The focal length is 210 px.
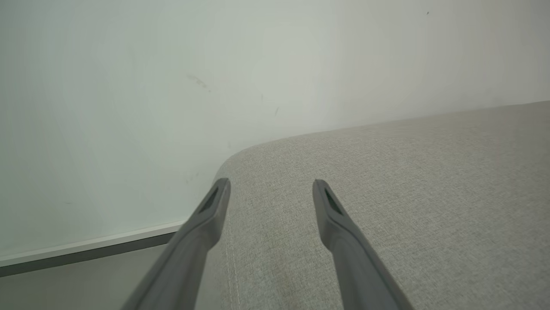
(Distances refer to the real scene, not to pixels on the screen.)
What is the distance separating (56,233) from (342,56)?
820 mm

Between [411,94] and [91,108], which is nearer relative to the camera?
[91,108]

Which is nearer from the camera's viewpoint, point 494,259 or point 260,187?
point 494,259

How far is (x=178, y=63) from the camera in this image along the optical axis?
0.397m

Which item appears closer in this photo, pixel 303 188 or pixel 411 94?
pixel 303 188

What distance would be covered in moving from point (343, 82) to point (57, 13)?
0.546m

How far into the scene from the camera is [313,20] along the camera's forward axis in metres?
0.414

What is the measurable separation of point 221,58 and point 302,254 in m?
0.393

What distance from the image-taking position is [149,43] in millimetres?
370

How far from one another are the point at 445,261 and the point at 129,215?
2.105 feet

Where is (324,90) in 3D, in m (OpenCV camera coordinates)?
(0.118, -0.191, 0.497)

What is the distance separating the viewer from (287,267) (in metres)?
0.178

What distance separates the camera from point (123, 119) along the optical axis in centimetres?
42.2

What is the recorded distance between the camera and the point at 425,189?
0.713 feet

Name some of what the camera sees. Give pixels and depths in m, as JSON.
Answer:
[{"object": "seat", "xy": [386, 193], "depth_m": 0.221}]

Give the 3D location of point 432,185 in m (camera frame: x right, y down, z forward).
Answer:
(0.169, 0.015, 0.220)

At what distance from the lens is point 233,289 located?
0.187 m

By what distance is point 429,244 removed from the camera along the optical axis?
16.9cm
